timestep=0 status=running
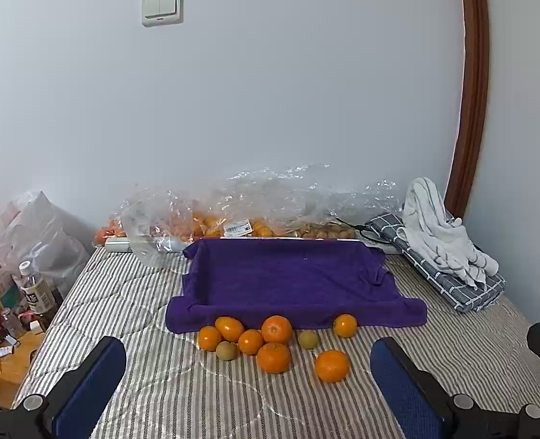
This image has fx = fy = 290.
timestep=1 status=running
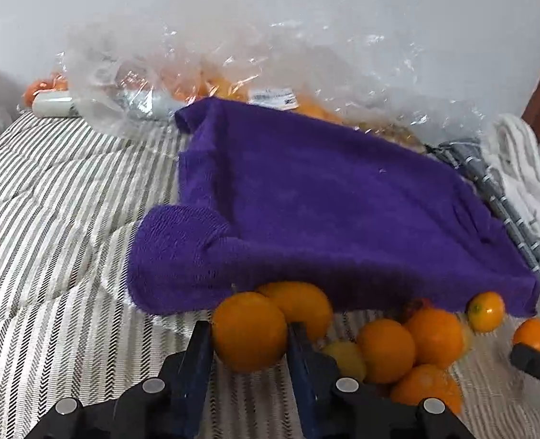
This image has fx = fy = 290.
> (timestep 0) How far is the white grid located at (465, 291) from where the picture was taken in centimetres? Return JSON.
{"answer_cm": 46.2}
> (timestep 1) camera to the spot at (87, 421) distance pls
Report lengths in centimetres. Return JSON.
{"answer_cm": 5.4}
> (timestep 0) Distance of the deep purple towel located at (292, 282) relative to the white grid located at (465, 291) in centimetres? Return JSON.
{"answer_cm": 33.9}
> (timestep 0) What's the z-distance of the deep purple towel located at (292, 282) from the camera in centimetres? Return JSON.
{"answer_cm": 50.0}
